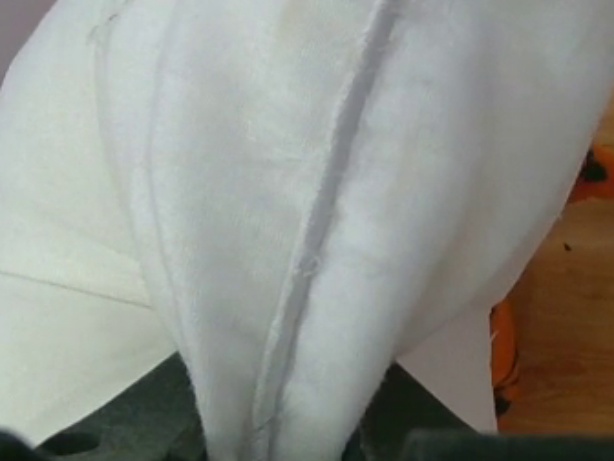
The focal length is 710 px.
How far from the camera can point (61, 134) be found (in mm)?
144

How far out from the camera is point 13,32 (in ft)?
2.734

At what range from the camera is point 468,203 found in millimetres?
98

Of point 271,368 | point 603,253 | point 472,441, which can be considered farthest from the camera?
point 603,253

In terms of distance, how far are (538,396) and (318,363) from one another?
0.461 m

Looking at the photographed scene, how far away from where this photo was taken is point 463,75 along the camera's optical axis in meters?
0.096

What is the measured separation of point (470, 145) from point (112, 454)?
0.194ft

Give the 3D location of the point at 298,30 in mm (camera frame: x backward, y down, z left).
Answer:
(-93, -26, 1)

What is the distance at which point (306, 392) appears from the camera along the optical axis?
0.083 metres

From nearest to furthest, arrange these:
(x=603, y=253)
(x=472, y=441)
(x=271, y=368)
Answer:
(x=472, y=441) < (x=271, y=368) < (x=603, y=253)

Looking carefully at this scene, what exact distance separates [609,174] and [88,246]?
1.573 ft

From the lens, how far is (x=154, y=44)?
102mm

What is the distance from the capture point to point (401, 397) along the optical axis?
0.091 metres

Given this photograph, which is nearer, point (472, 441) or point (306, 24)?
point (472, 441)

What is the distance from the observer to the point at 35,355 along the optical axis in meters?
0.149

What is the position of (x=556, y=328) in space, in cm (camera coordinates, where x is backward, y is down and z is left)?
(-51.6, 7.2, -18.3)

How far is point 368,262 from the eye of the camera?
0.282 feet

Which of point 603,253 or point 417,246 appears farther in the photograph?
point 603,253

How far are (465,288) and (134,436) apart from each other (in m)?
0.051

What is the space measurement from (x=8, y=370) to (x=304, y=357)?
9.2 centimetres

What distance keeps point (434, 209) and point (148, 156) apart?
3.7 cm

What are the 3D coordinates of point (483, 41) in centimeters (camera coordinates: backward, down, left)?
(-9.8, -2.6, -2.5)

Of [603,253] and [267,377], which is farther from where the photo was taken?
[603,253]
